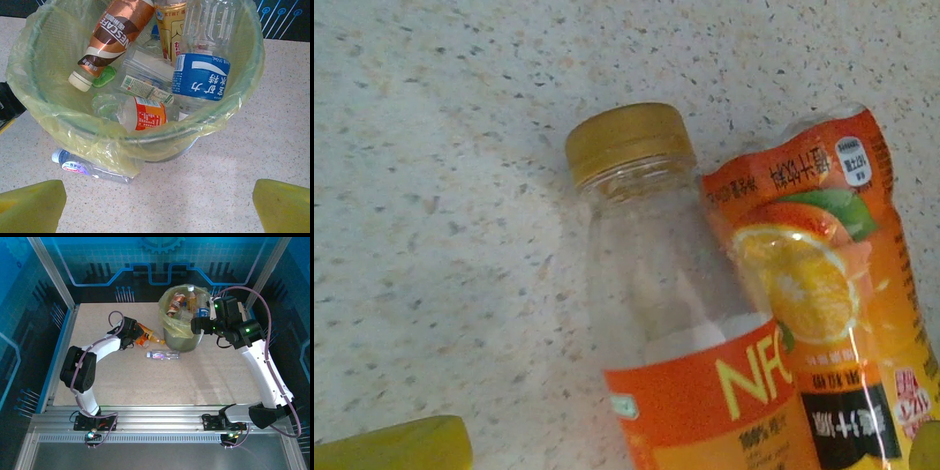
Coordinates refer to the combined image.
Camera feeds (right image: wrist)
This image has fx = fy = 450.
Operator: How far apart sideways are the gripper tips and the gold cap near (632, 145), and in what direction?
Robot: Left 1.7 cm
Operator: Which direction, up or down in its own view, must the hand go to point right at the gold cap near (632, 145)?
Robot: Up
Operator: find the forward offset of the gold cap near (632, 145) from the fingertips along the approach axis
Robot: 6.4 cm
